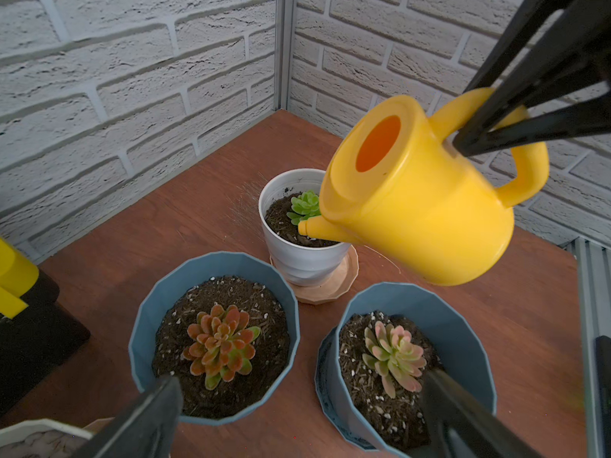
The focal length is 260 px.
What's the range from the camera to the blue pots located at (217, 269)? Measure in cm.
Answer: 28.5 cm.
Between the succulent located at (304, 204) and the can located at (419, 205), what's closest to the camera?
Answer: The can.
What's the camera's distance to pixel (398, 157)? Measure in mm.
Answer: 142 mm.
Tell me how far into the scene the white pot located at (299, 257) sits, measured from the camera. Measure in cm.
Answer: 30.6 cm.
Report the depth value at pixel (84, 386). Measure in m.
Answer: 0.285 m.
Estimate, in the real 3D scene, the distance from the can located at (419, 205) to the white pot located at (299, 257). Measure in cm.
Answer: 17.8 cm.
